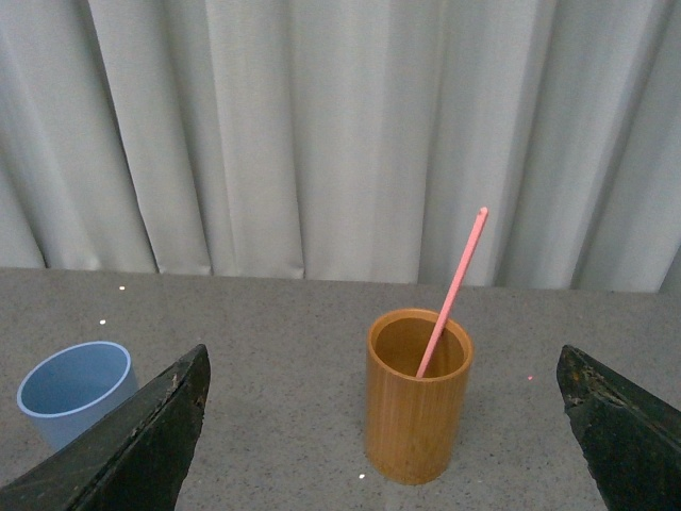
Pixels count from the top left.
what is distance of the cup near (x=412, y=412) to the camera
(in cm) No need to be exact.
About 31 centimetres
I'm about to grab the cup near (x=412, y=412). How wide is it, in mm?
About 75 millimetres
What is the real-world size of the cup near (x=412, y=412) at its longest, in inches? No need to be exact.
About 6 inches
